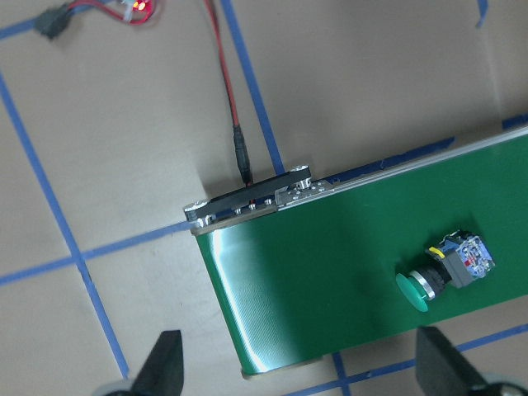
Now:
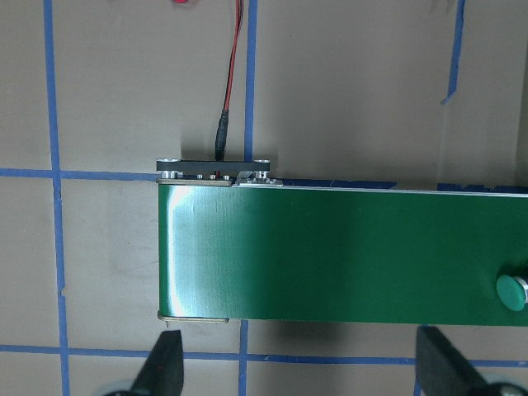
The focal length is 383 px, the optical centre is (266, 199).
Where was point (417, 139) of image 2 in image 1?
[461, 81]
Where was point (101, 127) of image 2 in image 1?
[107, 191]
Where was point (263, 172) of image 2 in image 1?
[305, 180]
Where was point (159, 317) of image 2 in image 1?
[245, 376]
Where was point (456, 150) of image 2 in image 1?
[510, 77]
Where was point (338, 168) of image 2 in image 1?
[383, 144]
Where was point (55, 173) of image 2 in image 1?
[76, 257]
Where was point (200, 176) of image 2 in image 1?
[238, 211]
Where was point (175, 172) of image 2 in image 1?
[209, 217]
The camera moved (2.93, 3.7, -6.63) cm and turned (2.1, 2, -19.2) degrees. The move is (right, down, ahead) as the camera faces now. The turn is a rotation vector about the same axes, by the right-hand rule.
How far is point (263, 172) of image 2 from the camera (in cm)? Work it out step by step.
In image 1: (305, 180)
Lens distortion: small
Corrected for the turn = (305, 180) rotated by (-2.1, -2, 19.2) degrees = (293, 205)
Shift in y = 205 − 172 = 33 px
Pixels from centre = 205 − 199 = 6 px
Depth = (focal length × move down − pixels from centre × move ahead) ÷ shift = (383 × 3.7 − 6 × (-6.63)) ÷ 33 = (1417.1 − (-39.78)) ÷ 33 = 1456.88 ÷ 33 = 44.1 cm
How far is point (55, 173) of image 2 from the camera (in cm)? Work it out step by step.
In image 1: (76, 257)
Lens distortion: small
Corrected for the turn = (76, 257) rotated by (-2.1, -2, 19.2) degrees = (47, 203)
Shift in y = 203 − 173 = 30 px
Pixels from centre = 203 − 199 = 4 px
Depth = (focal length × move down − pixels from centre × move ahead) ÷ shift = (383 × 3.7 − 4 × (-6.63)) ÷ 30 = (1417.1 − (-26.52)) ÷ 30 = 1443.62 ÷ 30 = 48.1 cm
